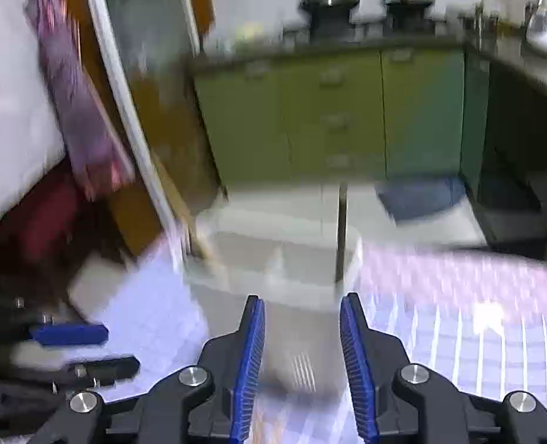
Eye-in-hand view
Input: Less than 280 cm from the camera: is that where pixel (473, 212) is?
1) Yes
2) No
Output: 1
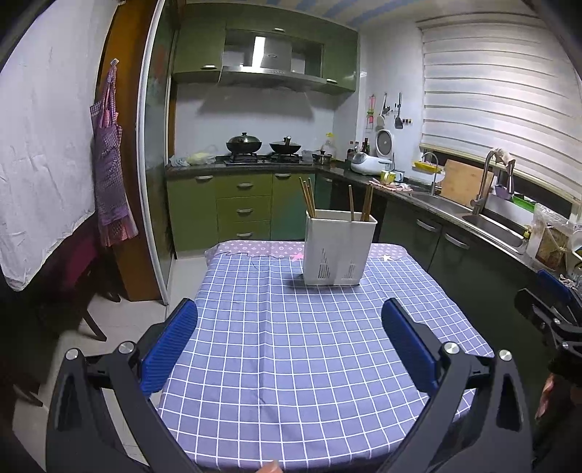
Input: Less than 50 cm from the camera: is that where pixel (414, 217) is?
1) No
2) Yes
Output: 1
